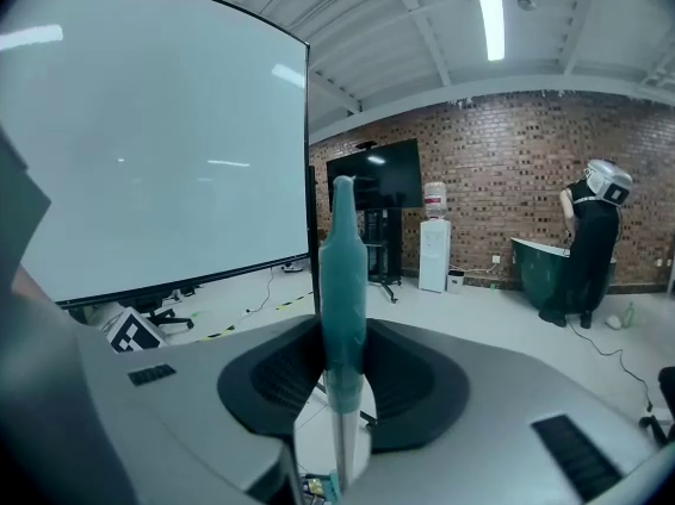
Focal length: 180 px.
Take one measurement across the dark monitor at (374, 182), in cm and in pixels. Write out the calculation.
True size ~ 64.3 cm
Opposite edges: (371, 149), (377, 208)
Size in pixels = sqrt((377 - 371)**2 + (208 - 149)**2) = 59 px
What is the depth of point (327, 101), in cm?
249.9
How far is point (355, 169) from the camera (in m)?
1.97
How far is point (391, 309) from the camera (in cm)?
162.0
